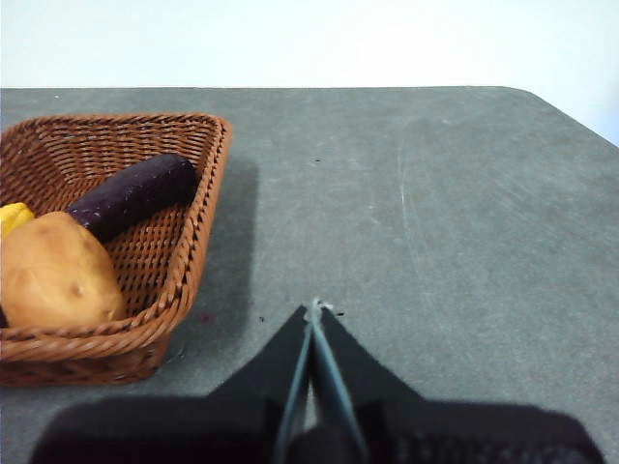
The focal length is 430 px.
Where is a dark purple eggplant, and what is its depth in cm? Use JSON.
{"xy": [136, 193], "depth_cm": 33.2}
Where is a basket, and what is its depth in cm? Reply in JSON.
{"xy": [198, 227], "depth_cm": 26.6}
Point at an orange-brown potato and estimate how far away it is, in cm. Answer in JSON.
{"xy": [53, 274], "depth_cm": 22.5}
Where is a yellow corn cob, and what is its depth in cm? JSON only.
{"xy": [12, 218], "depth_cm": 29.1}
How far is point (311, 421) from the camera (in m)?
0.227
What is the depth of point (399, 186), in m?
0.444
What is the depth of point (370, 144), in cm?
52.8
